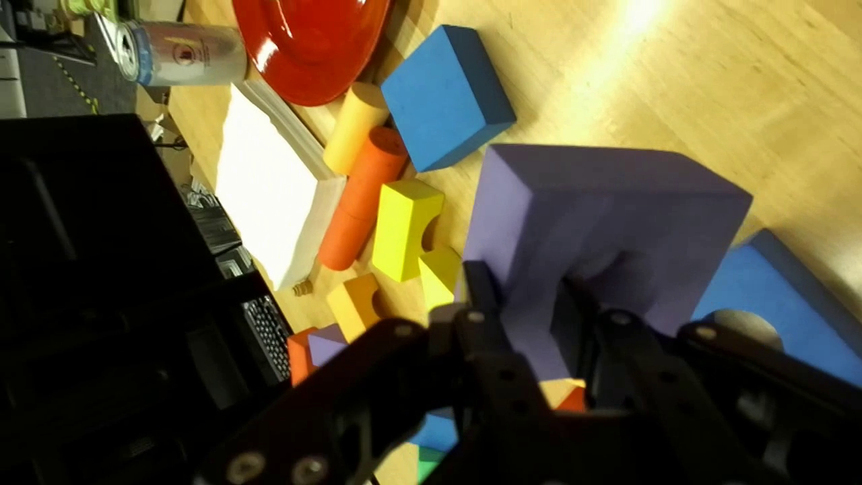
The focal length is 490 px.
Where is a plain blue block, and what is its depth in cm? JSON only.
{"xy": [437, 101], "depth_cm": 34.8}
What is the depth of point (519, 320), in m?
0.16
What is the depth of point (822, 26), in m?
0.23
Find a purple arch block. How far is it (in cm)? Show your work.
Position in the image: (626, 178)
Opposite edges: (462, 258), (716, 271)
Apparent span = √((716 - 462)² + (271 - 258)²) = 254 px
Real span ≈ 8.4 cm
Depth = focal length · real span / apparent span = 490 · 8.4 / 254 = 16.2 cm
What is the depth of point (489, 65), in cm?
35.4
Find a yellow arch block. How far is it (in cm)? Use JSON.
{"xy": [401, 232], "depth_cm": 40.1}
